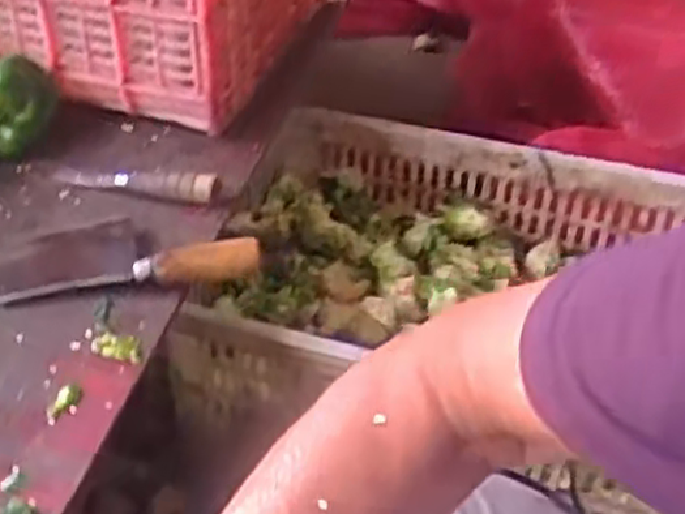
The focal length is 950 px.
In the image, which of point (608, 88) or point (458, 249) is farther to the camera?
point (608, 88)

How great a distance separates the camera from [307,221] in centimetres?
103.2

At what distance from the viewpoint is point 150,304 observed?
2.453 ft

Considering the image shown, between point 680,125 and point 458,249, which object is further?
point 680,125

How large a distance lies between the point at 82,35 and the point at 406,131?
0.36 meters

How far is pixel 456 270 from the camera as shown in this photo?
100.5 cm

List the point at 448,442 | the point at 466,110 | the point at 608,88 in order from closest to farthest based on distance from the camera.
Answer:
the point at 448,442, the point at 608,88, the point at 466,110

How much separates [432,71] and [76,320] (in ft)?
3.42

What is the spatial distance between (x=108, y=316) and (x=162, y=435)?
1.402ft

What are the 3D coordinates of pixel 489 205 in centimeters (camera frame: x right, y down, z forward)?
(16.1, -5.6, 108.3)

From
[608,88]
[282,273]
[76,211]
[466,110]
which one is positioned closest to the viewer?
[76,211]

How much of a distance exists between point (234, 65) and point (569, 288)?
626 millimetres

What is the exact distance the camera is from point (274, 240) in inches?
40.08

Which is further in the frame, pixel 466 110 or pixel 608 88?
pixel 466 110

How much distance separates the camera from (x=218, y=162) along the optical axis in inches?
34.13

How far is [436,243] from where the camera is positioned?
3.351ft

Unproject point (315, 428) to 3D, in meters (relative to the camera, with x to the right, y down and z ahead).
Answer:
(-0.012, 0.076, 0.424)

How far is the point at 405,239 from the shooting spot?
39.74 inches

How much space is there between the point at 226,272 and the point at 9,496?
248mm

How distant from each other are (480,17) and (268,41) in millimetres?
670

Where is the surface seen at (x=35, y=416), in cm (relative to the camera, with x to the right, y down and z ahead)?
(-22.0, 11.5, 66.4)

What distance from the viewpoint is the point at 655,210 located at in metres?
1.06

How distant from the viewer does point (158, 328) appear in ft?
2.43
